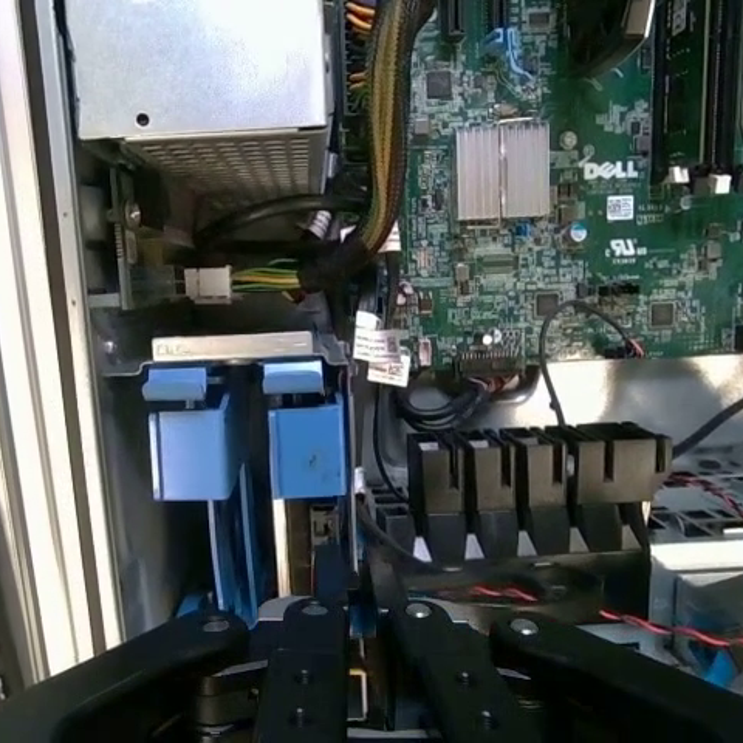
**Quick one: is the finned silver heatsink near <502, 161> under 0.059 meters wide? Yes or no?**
yes

